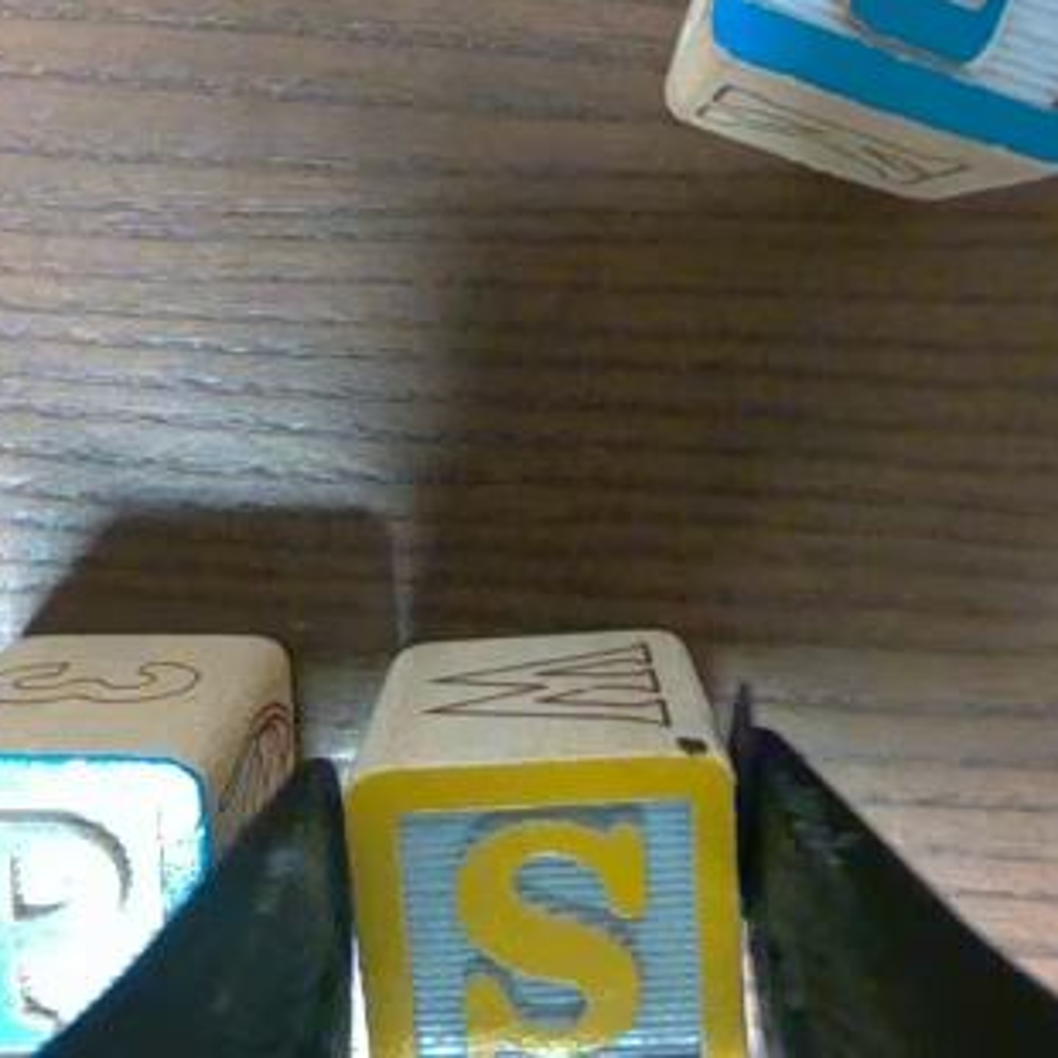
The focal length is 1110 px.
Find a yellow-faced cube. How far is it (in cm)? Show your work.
Location: (540, 796)
Edges: (353, 859), (731, 841)
Apparent size = sqrt((731 - 353)^2 + (859 - 841)^2) = 378 px
True size ≈ 2.9 cm
Distance from the camera = focal length * true size / apparent size = 1110 * 2.9 / 378 = 8.5 cm
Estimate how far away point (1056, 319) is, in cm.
10.7
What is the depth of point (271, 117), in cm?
10.6
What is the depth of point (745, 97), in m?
0.09
